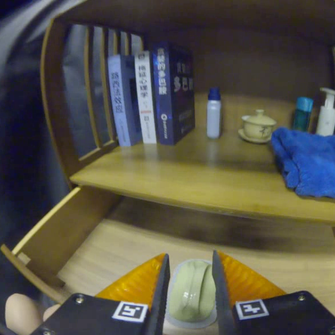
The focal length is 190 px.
Figure out the depth difference between the white bottle at (214, 114) and the closer folded blue towel at (324, 166)
(in centimetres)
=> 21.5
Between the lidded teacup at (259, 126) and the wooden drawer at (68, 229), which is further from where the shot was taken?
=> lidded teacup
Need depth of the point at (216, 246) from the camera. (in centimetres)
=> 27.5
Tell me how far into the scene the point at (137, 133) sits, measured from the camera. (in centimetres)
=> 43.4
Roughly how far is the wooden drawer at (68, 229) from the lidded teacup at (259, 126) in the actual scene in centimetres?
=> 44.2
I'm trying to figure out if the point at (50, 168) or the point at (101, 60) is closer to the camera. Which?
=> point at (101, 60)
